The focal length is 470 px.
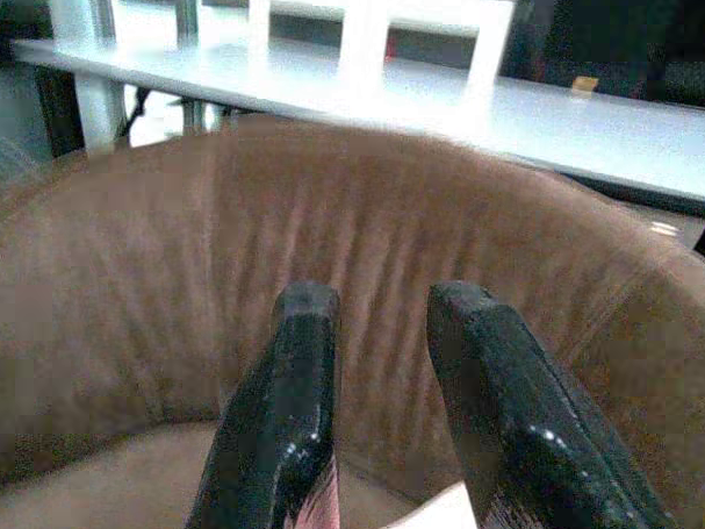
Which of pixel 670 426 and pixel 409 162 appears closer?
pixel 670 426

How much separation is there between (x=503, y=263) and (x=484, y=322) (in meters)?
0.399

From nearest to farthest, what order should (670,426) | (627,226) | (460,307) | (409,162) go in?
(460,307) < (670,426) < (627,226) < (409,162)

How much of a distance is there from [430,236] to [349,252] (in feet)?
0.289

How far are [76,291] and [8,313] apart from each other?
60mm

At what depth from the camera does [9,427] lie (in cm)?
47.7

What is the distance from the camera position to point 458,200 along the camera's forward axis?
48.5 centimetres

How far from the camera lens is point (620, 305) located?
1.298 feet

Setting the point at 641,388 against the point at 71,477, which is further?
the point at 71,477

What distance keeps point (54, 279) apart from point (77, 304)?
0.109 ft

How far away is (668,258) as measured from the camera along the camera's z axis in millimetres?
411

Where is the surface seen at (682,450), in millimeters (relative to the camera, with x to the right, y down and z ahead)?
(223, 125, 316)

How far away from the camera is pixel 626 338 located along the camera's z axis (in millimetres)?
379

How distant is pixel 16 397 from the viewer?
0.471m

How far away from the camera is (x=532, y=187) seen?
0.482 m

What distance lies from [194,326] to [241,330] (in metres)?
0.054

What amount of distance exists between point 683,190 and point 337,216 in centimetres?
40.5

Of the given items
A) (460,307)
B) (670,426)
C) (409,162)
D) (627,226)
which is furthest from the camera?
(409,162)

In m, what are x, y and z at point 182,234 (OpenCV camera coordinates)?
(-0.189, -0.033, 0.520)

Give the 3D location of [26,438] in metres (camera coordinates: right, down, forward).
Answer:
(-0.344, 0.184, 0.490)

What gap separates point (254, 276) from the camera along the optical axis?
0.523 meters

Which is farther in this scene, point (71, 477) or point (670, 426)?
point (71, 477)

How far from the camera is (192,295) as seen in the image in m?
0.528
